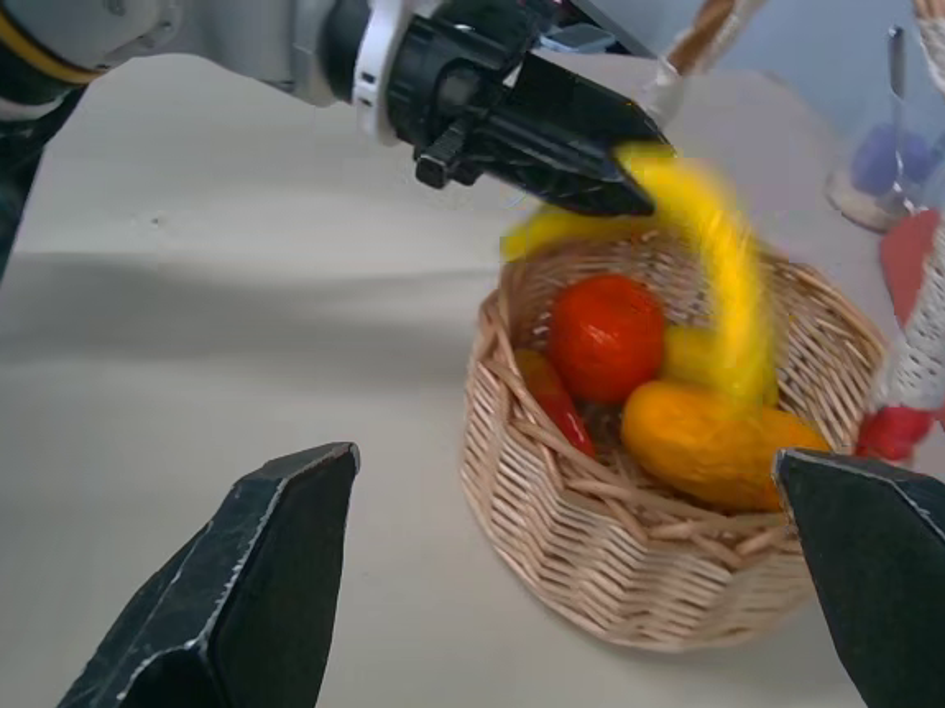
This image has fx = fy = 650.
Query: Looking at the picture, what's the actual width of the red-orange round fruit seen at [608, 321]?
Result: about 6.0 cm
